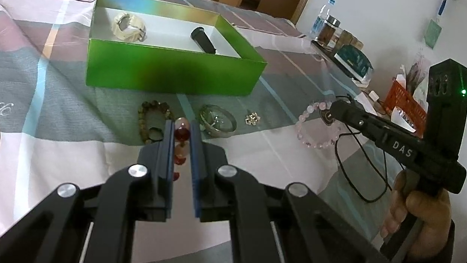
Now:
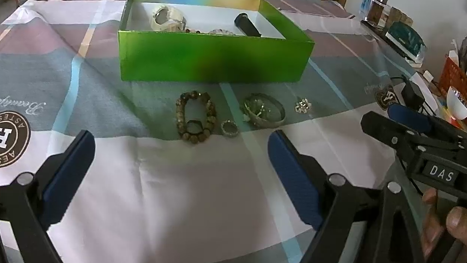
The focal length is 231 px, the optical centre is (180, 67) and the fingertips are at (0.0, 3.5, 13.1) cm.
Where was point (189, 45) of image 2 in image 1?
[151, 57]
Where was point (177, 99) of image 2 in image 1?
[139, 107]
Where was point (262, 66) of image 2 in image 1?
[217, 81]
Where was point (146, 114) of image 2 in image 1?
[111, 120]
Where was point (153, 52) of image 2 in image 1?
[117, 61]
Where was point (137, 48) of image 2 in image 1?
[103, 57]
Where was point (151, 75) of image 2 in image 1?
[114, 82]
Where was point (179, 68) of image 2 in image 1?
[140, 78]
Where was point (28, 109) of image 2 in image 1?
out of view
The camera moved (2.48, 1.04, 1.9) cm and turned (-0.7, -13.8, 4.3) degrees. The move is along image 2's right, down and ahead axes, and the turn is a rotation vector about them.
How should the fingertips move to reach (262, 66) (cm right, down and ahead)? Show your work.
Same point in image 1: (217, 81)
Lens distortion: too large to triangulate
Depth by eye ~ 30.7 cm
Right of the camera ~ 11.4 cm
Down from the camera ~ -0.1 cm
From the fingertips = (right, down, depth) - fingertips = (11.4, -0.1, 30.7) - (0.0, 3.5, 13.1) = (11.4, -3.6, 17.6) cm
If I closed now, would that point be between the fingertips? no
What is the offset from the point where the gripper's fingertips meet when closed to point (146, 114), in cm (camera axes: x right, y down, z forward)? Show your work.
Same point in image 1: (111, 120)
Lens distortion: too large to triangulate
Depth by eye ~ 25.2 cm
Right of the camera = (x - centre x) * depth / focal length = (146 - 180) * 25.2 / 231 = -3.7 cm
Down from the camera = (y - centre y) * depth / focal length = (114 - 67) * 25.2 / 231 = 5.1 cm
From the fingertips = (right, down, depth) - fingertips = (-3.7, 5.1, 25.2) - (0.0, 3.5, 13.1) = (-3.7, 1.6, 12.1) cm
If I closed now, would that point be between the fingertips? no
